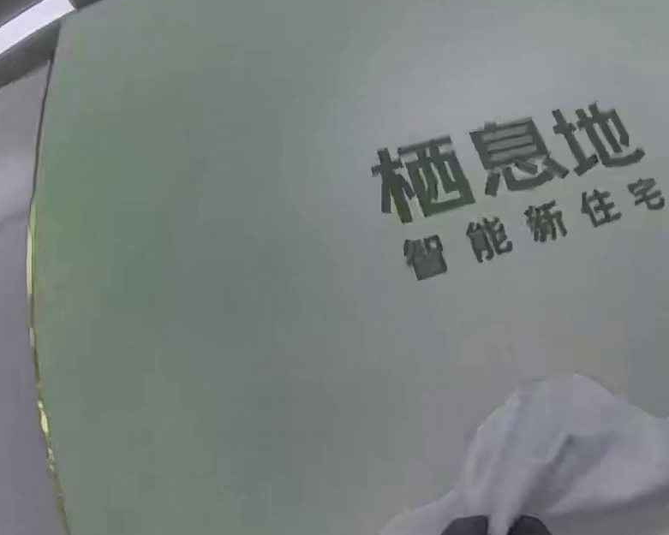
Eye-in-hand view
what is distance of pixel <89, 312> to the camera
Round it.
about 50 cm
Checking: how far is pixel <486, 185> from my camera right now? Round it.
about 48 cm
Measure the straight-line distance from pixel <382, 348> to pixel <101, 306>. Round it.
about 30 cm
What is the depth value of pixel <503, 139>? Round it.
about 50 cm
